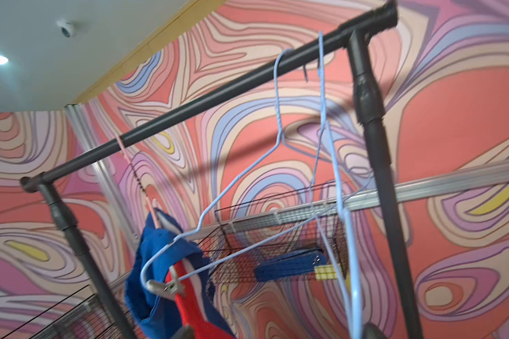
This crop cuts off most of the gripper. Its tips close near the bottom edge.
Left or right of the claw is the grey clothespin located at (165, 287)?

The lateral correction needed for the grey clothespin located at (165, 287) is to the left.

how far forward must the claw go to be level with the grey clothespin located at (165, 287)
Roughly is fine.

Looking down the gripper's axis, the fingertips are behind the grey clothespin located at (165, 287) by 12 centimetres.

